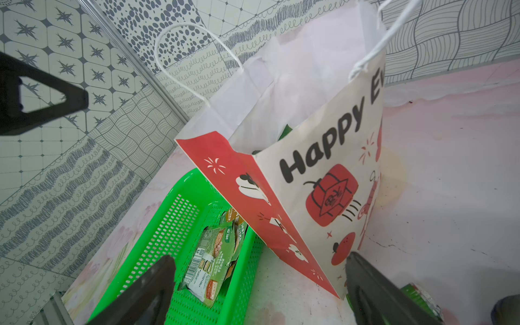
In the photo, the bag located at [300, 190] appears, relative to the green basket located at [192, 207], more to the right.
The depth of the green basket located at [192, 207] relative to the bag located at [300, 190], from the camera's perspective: farther.
